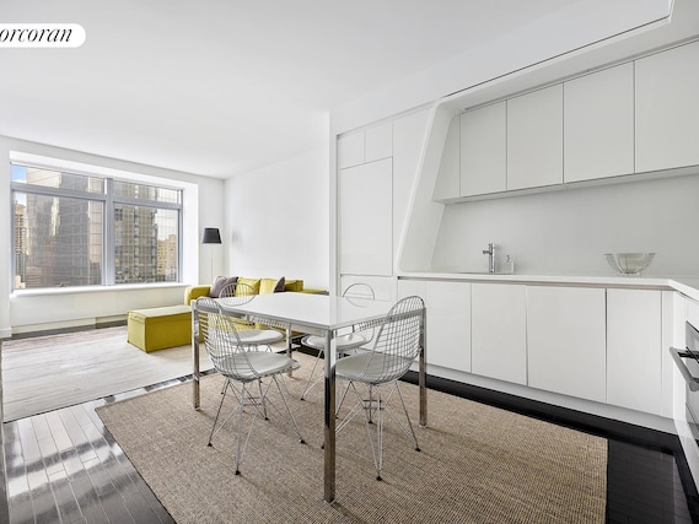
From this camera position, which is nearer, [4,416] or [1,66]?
[4,416]

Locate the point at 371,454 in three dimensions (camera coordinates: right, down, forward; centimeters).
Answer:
(12, 108, 198)

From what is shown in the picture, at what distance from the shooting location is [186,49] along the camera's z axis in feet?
9.31

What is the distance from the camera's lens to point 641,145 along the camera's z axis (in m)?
2.37

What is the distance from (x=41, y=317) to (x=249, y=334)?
14.7 feet

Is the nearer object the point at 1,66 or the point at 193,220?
the point at 1,66

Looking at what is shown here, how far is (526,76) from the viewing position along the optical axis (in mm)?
2671

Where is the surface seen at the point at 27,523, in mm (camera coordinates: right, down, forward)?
(-1357, 1102, 1472)

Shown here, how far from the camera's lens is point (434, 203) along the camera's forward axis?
3510 mm

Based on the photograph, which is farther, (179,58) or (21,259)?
(21,259)

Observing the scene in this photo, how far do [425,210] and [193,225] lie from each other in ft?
17.1

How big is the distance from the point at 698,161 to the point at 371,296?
8.17 ft

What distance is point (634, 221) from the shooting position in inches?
106

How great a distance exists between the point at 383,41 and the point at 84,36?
2277 millimetres

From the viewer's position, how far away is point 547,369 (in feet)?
8.47

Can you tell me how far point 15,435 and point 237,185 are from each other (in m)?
5.39

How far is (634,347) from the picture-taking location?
226 centimetres

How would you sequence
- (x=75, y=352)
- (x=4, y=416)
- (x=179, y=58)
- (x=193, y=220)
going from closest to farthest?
(x=4, y=416) < (x=179, y=58) < (x=75, y=352) < (x=193, y=220)

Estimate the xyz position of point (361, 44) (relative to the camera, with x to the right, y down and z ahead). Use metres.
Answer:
(0.10, -1.75, 2.84)

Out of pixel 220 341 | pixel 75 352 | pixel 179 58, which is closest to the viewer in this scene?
pixel 220 341

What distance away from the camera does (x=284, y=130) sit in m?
4.67

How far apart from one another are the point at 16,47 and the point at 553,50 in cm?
405

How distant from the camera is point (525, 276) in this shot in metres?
2.63
